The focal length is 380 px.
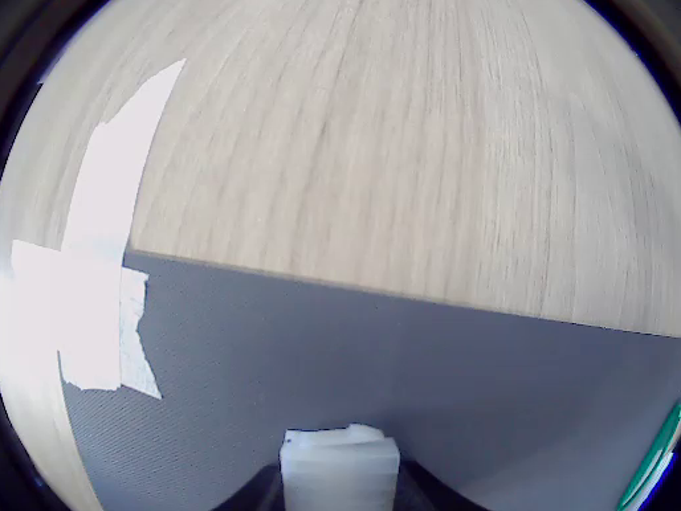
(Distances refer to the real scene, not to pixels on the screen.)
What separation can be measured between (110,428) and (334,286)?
79 millimetres

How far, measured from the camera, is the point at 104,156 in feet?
0.25

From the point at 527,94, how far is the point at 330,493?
0.12m

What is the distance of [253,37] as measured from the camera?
0.08 m

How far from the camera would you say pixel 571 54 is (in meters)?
0.09

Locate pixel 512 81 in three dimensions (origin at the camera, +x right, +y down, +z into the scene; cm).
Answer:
(5.0, -5.3, 8.5)

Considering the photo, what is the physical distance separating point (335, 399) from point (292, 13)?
106mm

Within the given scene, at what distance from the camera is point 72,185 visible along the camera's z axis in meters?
0.08

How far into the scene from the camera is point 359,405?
0.08 meters

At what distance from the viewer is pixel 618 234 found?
0.08 m

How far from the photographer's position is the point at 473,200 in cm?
8.1

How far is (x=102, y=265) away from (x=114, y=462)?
0.06 metres

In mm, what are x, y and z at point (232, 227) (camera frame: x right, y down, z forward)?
(-23, -6, 78)

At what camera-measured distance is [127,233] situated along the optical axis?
0.08 metres

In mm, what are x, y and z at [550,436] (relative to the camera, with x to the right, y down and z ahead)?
(61, 52, 79)

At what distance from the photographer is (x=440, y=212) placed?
0.264 feet

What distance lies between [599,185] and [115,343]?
5.74 inches

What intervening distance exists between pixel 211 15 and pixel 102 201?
6.9 centimetres
